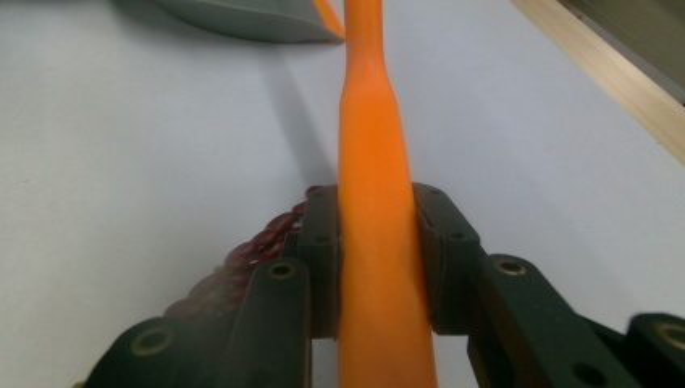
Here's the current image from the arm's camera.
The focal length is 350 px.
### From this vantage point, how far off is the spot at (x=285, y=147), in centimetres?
I'd say 19.1 cm.

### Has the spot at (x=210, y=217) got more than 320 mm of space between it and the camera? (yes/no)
No

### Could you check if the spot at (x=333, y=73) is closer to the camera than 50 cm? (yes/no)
Yes

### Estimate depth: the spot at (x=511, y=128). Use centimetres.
22.4 cm or so.

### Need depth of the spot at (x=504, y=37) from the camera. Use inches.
I'd say 11.2 in.

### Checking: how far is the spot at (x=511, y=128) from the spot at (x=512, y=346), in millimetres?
It comes to 199 mm.

